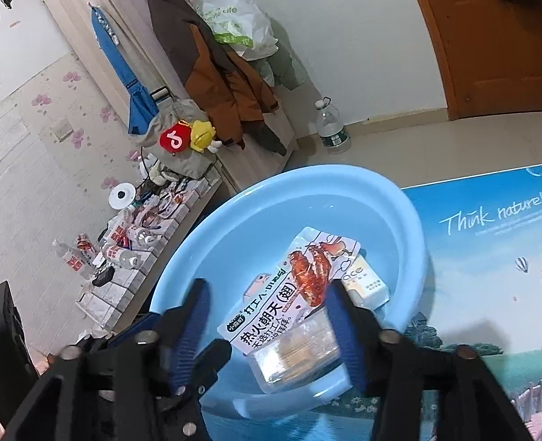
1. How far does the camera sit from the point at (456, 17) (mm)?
803mm
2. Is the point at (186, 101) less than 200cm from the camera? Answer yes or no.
yes
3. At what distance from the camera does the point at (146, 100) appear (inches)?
34.4in
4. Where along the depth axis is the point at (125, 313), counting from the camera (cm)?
74.3cm
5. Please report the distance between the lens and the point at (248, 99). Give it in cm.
100.1cm
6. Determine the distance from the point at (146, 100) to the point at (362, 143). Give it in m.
1.184m
